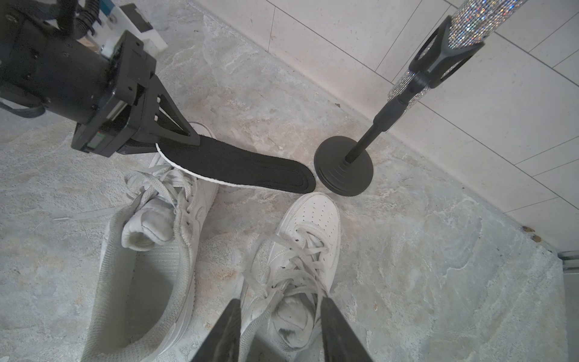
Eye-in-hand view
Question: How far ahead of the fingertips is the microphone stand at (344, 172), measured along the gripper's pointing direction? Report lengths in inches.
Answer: Still 11.4 inches.

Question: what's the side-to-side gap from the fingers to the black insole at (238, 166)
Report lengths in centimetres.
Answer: Probably 5.7 centimetres left.

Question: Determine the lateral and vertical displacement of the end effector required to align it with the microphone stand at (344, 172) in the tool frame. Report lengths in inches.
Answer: Shift 4.6 inches right and 1.9 inches down.

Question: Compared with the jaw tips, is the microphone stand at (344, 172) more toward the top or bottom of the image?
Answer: The microphone stand at (344, 172) is closer to the top edge than the jaw tips.

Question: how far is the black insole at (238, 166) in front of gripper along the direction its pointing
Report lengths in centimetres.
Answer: Around 18.5 centimetres forward.

